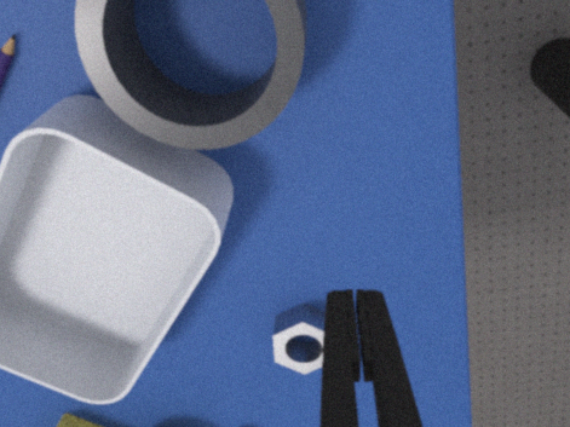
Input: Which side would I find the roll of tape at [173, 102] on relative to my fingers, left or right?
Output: left
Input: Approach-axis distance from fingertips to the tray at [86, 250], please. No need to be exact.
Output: 18 cm
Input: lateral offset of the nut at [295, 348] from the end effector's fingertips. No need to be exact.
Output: 2 cm to the left
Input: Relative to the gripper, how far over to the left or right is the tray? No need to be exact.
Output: 15 cm to the left
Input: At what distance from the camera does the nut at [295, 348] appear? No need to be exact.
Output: 39 cm
